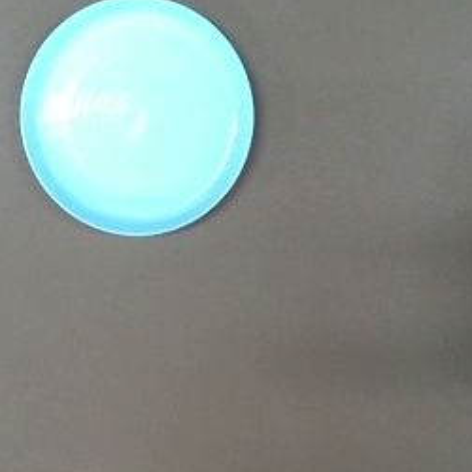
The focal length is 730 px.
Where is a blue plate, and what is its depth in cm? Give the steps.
Position in the image: (134, 102)
Edge pixels: (21, 116), (253, 116)
Size in the image = 253 − 21 = 232 px
True size ≈ 18.4 cm
Depth = focal length × true size ÷ size in the image = 730 × 18.4 ÷ 232 = 57.9 cm
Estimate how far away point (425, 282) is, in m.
0.608
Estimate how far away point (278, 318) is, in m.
0.619
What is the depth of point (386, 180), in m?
0.594
